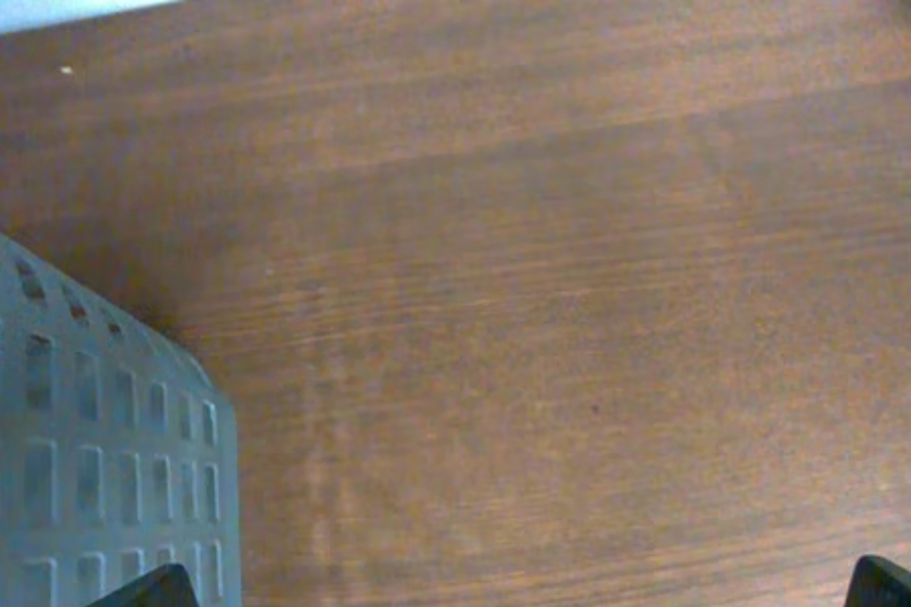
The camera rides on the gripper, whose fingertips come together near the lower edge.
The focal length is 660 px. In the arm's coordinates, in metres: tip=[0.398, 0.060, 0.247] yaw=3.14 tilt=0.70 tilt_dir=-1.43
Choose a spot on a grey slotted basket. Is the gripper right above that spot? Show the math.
Grey slotted basket: pixel (59, 423)
Where the gripper would land: (582, 545)
Offset right in the picture ≈ -0.167 m
Offset up in the picture ≈ 0.041 m
Picture right, in the arm's axes = (cos(yaw), sin(yaw)) = (cos(3.14), sin(3.14)) = (-1.000, 0.002)
Picture up, in the arm's axes = (-sin(yaw), cos(yaw)) = (-0.002, -1.000)
Move = offset right × picture right + offset up × picture up = -0.167 × (-1.000, 0.002) + 0.041 × (-0.002, -1.000) = (0.167, -0.041) m
New position = tip + move = (0.398, 0.060) + (0.167, -0.041) = (0.565, 0.019) m
Distance to move = √(0.167² + (-0.041)²) = 0.172 m
Lined up (within 0.02 m)? 0.172 ≥ 0.02, so no
